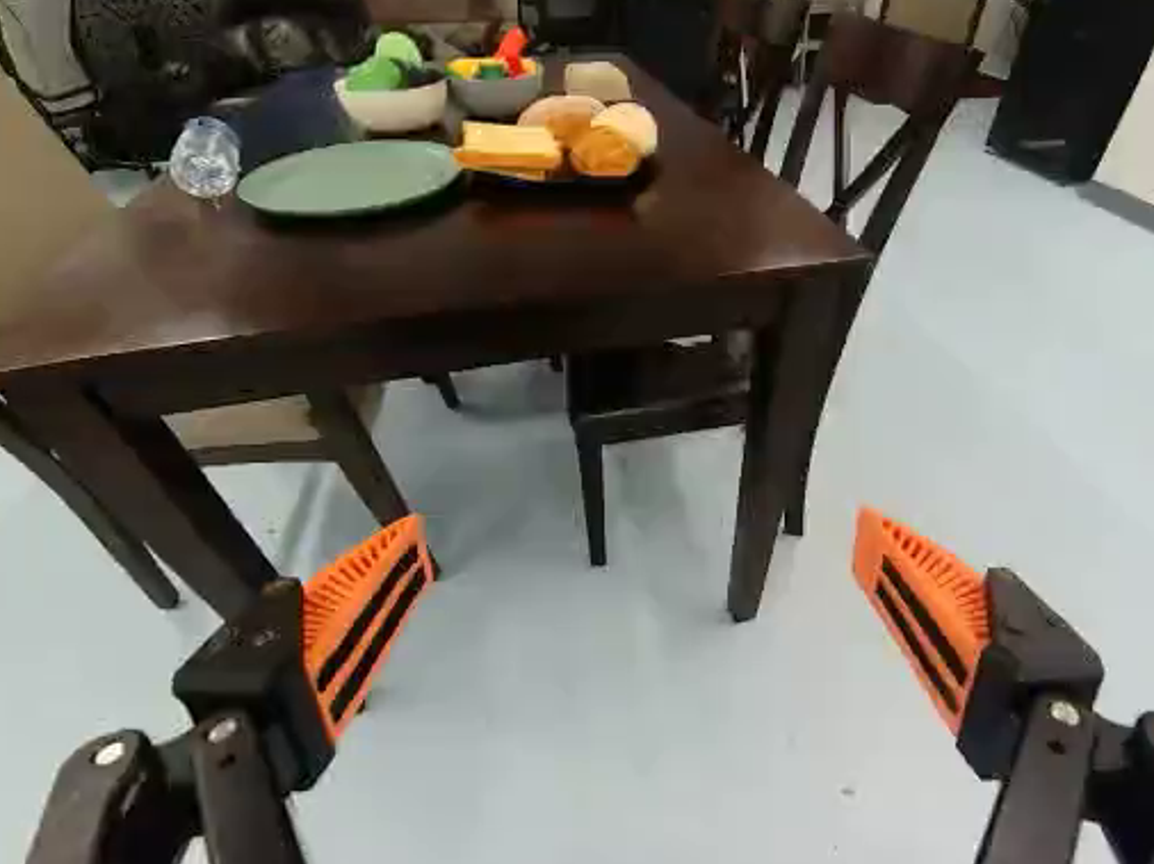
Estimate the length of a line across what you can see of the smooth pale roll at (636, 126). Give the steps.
Actual size ≈ 8.2 cm
Opposite edges: (606, 109), (658, 139)
Size in pixels = √((658 - 606)² + (139 - 109)²) = 60 px
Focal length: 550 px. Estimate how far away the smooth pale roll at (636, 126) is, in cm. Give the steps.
Distance = focal length × actual size / size in pixels = 550 × 8.2 / 60 = 75.2 cm
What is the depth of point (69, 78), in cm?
248.0
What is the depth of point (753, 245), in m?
0.542
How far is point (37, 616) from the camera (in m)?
0.951
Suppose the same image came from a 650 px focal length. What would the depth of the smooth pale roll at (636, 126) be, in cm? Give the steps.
Distance = focal length × actual size / size in pixels = 650 × 8.2 / 60 = 88.8 cm
